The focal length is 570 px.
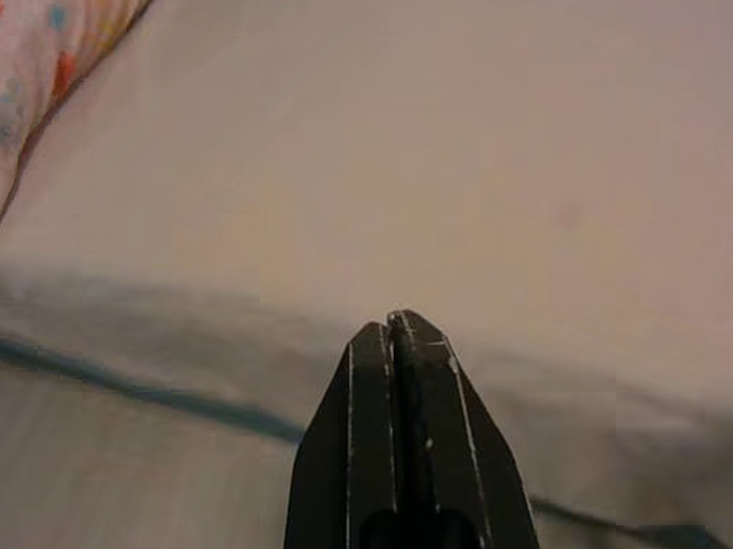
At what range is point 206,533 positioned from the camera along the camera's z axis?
0.792m

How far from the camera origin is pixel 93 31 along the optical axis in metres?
0.673

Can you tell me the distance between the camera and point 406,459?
7.6 centimetres

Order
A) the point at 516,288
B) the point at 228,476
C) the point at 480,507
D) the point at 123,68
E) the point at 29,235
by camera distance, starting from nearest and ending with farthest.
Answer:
the point at 480,507 → the point at 516,288 → the point at 29,235 → the point at 123,68 → the point at 228,476

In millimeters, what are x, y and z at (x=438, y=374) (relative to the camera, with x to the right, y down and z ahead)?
(10, 14, 83)

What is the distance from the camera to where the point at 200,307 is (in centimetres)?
48.4

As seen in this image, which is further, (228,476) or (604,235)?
(228,476)

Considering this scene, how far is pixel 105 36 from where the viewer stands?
69.1 cm

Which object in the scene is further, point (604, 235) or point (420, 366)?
point (604, 235)

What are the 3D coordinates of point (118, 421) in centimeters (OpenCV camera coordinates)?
(-38.4, 22.9, 87.6)

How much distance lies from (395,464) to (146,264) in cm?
48.1

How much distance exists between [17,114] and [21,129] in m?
0.016

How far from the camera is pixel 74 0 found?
0.647 m

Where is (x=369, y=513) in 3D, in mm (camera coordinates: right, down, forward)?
(0, 27, 65)

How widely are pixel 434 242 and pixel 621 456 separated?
22.0 centimetres

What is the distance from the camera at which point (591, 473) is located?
0.472 metres

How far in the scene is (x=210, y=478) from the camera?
0.826 metres

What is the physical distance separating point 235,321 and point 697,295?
36.0 cm

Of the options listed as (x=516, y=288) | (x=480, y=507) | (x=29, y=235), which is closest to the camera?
(x=480, y=507)

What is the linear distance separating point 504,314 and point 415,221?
0.366ft

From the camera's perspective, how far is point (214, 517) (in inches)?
31.50

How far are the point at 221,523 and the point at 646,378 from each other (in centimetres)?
62.5

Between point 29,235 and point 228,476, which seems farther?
point 228,476
